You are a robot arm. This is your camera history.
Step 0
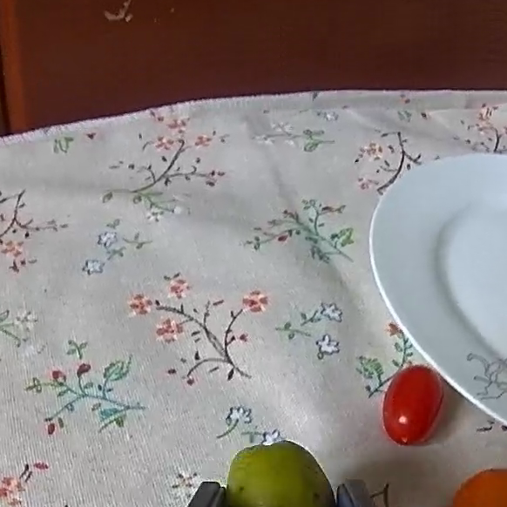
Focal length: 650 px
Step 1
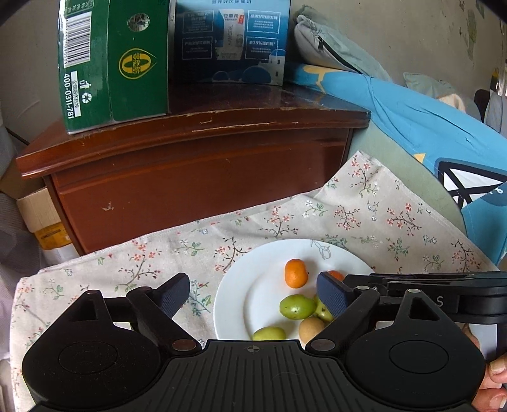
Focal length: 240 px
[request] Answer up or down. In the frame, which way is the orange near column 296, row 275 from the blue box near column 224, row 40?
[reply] Down.
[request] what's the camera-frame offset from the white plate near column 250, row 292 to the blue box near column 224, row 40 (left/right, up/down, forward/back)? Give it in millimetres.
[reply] 56 mm left, 442 mm up and 122 mm forward.
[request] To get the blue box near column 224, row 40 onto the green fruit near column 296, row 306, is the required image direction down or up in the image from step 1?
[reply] Down.
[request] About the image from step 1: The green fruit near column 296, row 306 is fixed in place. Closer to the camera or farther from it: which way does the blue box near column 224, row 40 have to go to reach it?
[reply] Closer.
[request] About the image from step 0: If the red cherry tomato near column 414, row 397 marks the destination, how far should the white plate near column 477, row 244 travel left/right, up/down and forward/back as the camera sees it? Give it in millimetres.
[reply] 47 mm left, 65 mm down and 80 mm back.
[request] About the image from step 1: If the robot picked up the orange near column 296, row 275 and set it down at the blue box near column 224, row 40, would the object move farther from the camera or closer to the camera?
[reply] Farther.
